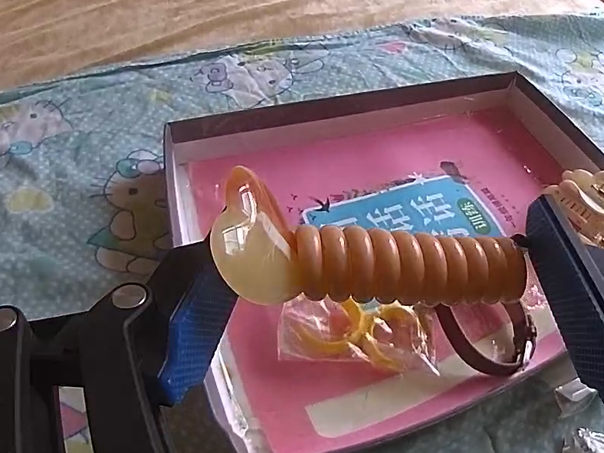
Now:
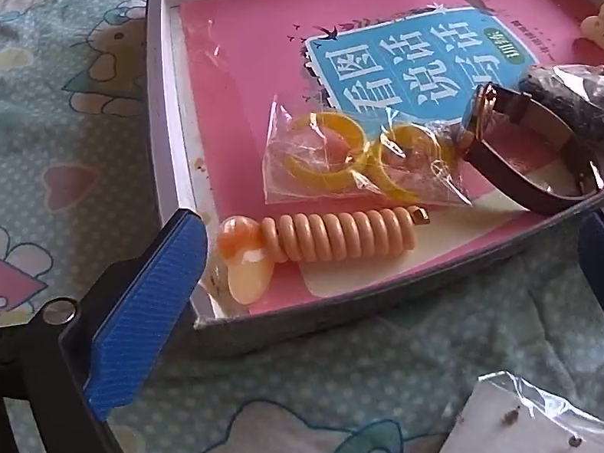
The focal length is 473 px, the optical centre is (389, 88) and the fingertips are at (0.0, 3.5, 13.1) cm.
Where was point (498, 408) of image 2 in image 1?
out of view
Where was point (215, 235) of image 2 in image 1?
[239, 388]
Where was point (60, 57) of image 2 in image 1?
[81, 207]
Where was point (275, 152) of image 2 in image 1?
[288, 318]
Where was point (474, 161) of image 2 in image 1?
[444, 327]
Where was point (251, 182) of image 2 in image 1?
[267, 342]
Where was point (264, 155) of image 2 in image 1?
[279, 320]
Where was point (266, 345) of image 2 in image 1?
out of view
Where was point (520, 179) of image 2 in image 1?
[478, 354]
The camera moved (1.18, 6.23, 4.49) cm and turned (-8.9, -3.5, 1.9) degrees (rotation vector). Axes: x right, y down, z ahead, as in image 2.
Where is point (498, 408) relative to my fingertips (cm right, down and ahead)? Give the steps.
In image 1: out of view, so can't triangulate
Depth ≈ 13.9 cm
Right of the camera ≈ 4.0 cm
Down from the camera ≈ 11.6 cm
Offset = (right, down, depth) - fingertips = (4.0, 11.6, 13.9) - (0.0, 3.5, 13.1) = (4.0, 8.1, 0.8) cm
Between the fingers? no
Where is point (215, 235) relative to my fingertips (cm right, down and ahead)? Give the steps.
In image 1: (239, 388)
Lens distortion: too large to triangulate
Depth ≈ 17.6 cm
Right of the camera ≈ -7.1 cm
Down from the camera ≈ 6.0 cm
Offset = (right, down, depth) - fingertips = (-7.1, 6.0, 17.6) - (0.0, 3.5, 13.1) = (-7.1, 2.5, 4.5) cm
Between the fingers? no
